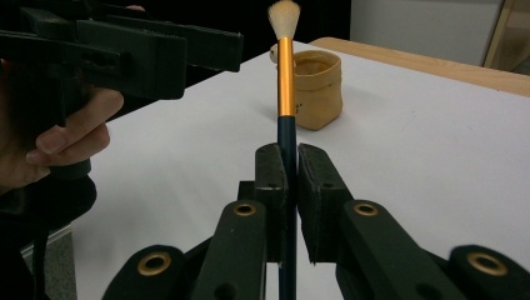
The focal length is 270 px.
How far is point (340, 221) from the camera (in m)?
0.072
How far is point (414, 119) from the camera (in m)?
0.323
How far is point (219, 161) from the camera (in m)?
0.331
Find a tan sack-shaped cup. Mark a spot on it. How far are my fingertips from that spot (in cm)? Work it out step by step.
Where the fingertips would meet: at (285, 170), depth ≈ 11.2 cm
Tan sack-shaped cup: at (314, 65), depth ≈ 35.1 cm
Forward = object depth - fingertip depth = 35.1 - 11.2 = 23.9 cm
Right of the fingertips ≈ 5.7 cm
Down from the fingertips ≈ -11.9 cm
Total distance = sqrt(forward^2 + right^2 + down^2) = sqrt(23.9^2 + 5.7^2 + (-11.9)^2) = 27.3 cm
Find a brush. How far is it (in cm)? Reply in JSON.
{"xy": [280, 21], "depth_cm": 10.1}
